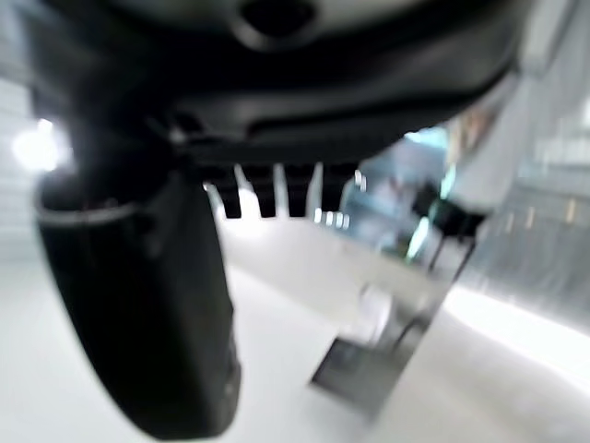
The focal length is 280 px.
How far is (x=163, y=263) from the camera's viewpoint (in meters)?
0.067

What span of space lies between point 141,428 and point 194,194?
0.080 metres

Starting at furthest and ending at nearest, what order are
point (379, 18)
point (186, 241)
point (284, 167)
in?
1. point (284, 167)
2. point (186, 241)
3. point (379, 18)

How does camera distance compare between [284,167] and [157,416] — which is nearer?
[157,416]

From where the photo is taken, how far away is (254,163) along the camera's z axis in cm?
7.5

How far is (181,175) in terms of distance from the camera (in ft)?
0.226

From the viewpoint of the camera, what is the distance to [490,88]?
0.187 ft

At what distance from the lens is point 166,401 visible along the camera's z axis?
83mm

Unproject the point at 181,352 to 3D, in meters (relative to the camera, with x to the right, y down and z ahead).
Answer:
(-0.031, 0.034, 0.077)

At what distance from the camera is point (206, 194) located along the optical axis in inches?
3.30

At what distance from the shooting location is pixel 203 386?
0.087 meters

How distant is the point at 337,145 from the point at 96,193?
5.4 centimetres

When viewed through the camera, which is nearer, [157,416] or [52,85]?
[52,85]

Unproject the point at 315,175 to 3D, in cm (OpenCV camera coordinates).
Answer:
(1.0, -2.6, 13.3)

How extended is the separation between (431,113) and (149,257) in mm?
71

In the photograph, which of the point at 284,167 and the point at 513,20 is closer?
the point at 513,20

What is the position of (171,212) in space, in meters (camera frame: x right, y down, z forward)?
(-0.030, -0.004, 0.067)

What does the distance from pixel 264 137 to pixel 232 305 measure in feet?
0.242

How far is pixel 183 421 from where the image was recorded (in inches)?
3.54

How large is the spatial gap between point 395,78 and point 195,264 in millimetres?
66

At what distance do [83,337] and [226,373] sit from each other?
4.9cm

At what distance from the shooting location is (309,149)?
2.58 inches

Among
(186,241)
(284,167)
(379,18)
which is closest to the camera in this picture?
(379,18)
